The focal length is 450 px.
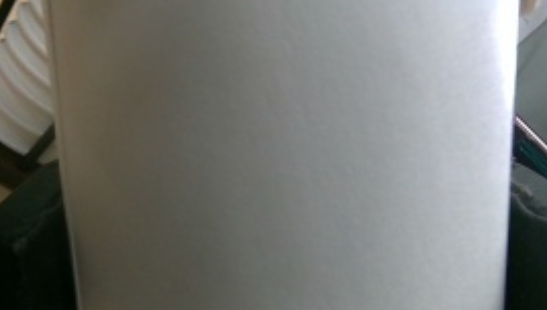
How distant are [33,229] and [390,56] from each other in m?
0.057

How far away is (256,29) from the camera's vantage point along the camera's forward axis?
50 mm

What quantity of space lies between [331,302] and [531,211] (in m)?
0.039

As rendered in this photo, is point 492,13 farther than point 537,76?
No

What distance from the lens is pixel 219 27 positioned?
0.050 m

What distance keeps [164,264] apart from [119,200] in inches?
0.41

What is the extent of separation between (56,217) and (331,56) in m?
0.051

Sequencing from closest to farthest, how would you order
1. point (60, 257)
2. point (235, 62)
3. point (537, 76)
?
1. point (235, 62)
2. point (60, 257)
3. point (537, 76)

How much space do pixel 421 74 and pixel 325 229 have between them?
0.074 feet

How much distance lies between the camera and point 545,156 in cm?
172.4

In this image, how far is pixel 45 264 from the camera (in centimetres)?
6.8

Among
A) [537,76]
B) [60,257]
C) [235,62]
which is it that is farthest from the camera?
[537,76]

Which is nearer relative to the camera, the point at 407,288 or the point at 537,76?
the point at 407,288

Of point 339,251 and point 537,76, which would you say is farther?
point 537,76

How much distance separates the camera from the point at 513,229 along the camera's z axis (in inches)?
3.07

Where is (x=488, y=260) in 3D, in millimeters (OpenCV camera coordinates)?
(32, 16, 69)

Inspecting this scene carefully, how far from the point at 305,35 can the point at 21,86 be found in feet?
0.723

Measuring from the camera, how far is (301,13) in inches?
2.00

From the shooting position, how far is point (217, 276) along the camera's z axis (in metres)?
0.058

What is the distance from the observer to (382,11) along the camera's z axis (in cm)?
5.3

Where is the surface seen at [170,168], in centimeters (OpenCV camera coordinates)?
(-1.3, 0.2, 5.5)

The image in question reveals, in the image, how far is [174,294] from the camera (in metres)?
0.060

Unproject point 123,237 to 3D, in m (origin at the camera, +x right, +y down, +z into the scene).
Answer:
(-0.021, 0.012, 0.060)
